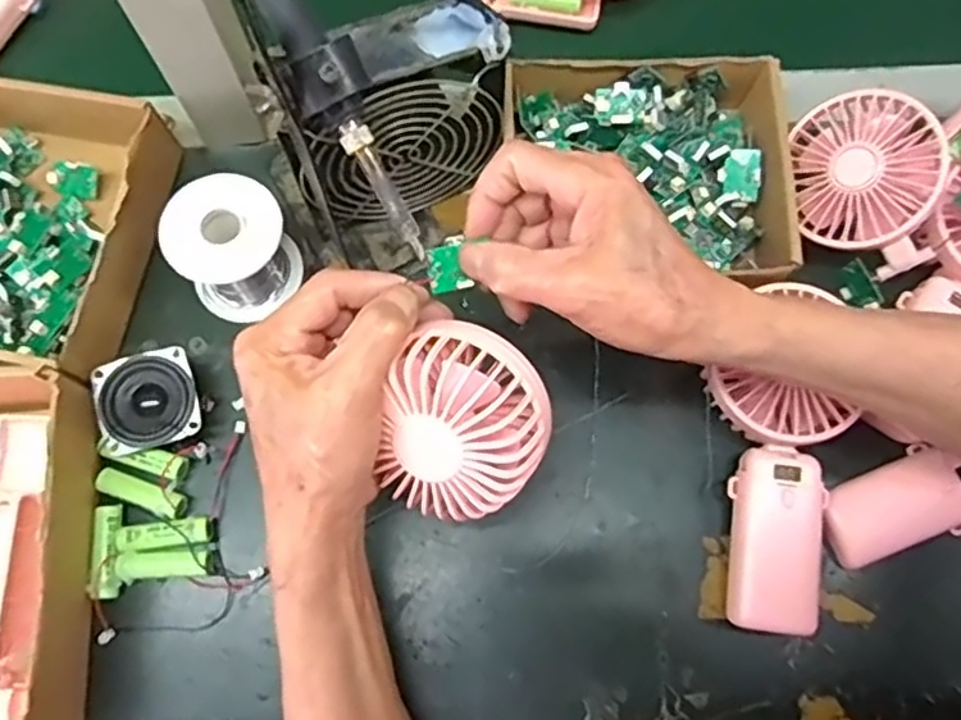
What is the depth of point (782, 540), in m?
0.398
